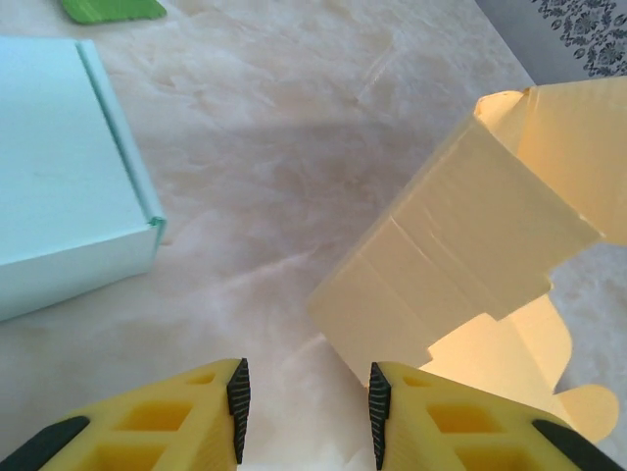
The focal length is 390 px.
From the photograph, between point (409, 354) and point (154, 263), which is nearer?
point (409, 354)

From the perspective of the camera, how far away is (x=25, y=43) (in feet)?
0.524

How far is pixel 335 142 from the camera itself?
0.288 meters

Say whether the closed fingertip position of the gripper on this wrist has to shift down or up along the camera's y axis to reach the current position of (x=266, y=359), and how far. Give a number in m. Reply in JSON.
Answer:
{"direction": "down", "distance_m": 0.025}

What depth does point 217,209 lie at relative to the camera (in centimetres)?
21.6

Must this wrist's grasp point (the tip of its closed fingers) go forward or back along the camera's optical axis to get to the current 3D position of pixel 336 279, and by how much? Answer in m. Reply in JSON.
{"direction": "forward", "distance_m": 0.062}

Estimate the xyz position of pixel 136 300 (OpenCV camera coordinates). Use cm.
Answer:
(-7.8, 2.8, 17.5)

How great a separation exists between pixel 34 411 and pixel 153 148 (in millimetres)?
137

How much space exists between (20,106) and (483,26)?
610 mm

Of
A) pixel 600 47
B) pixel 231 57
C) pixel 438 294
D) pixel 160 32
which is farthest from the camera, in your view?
pixel 600 47

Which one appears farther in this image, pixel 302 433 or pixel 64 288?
pixel 302 433

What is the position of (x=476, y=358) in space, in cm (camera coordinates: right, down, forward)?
(10.9, 7.7, 24.6)

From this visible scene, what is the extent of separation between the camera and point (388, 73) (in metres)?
0.370

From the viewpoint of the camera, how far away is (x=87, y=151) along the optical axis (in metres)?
0.151

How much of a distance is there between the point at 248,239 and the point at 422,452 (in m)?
0.171

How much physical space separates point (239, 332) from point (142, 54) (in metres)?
0.184

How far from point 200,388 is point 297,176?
0.194 m

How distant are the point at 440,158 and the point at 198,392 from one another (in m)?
0.084

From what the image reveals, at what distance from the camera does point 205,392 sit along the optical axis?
2.87 inches

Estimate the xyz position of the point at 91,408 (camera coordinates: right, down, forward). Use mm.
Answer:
(-38, 30, 67)

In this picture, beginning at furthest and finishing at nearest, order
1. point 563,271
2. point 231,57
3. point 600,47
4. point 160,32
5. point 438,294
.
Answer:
point 600,47 → point 563,271 → point 231,57 → point 160,32 → point 438,294

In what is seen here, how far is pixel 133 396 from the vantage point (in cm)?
7.1

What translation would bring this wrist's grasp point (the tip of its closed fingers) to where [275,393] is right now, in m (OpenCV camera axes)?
(-0.016, 0.040, 0.090)

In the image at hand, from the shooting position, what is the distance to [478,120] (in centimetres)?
9.6

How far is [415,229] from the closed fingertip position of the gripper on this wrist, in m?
0.057

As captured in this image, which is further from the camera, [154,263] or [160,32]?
[160,32]

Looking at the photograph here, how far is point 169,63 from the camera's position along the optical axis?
0.248 metres
